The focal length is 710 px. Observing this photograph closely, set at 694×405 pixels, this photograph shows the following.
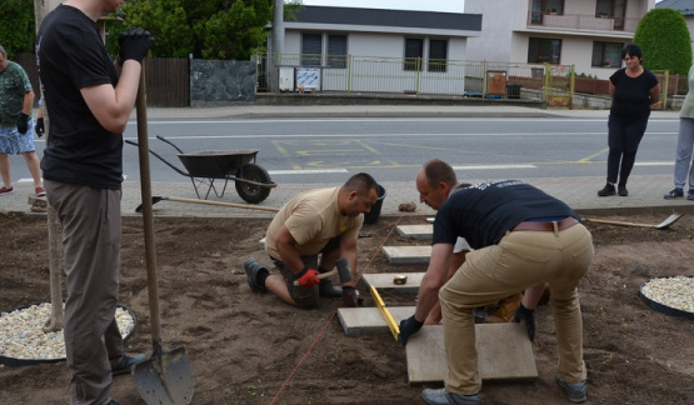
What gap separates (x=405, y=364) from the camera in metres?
4.13

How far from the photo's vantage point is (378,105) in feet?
79.7

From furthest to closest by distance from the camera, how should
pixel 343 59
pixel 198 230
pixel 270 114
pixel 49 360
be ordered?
pixel 343 59, pixel 270 114, pixel 198 230, pixel 49 360

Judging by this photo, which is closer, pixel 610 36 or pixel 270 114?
pixel 270 114

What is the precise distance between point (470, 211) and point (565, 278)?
0.55 m

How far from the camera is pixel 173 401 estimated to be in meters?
3.52

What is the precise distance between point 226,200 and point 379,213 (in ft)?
6.75

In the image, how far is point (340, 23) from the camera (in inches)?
1161

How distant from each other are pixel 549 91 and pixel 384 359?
80.7 feet

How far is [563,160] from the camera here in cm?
1237

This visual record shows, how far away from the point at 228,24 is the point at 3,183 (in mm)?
13629

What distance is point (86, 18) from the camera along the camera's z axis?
2.90m

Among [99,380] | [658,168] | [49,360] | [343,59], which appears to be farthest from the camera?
[343,59]

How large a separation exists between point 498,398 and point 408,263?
7.72 ft

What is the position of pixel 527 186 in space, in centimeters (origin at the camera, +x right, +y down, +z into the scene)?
(92, -8, 358)

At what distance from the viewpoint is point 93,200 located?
10.0ft

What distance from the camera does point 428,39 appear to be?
3103 cm

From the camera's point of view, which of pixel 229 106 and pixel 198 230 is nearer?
pixel 198 230

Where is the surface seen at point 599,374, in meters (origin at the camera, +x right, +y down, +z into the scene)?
(1.45, 0.99, 4.05)

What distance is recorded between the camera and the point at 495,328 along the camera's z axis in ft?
13.6

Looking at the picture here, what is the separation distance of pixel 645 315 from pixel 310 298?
2371 millimetres

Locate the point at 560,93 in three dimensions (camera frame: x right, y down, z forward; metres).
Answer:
(8.33, -4.26, 27.42)

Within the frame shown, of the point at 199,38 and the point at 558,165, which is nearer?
the point at 558,165
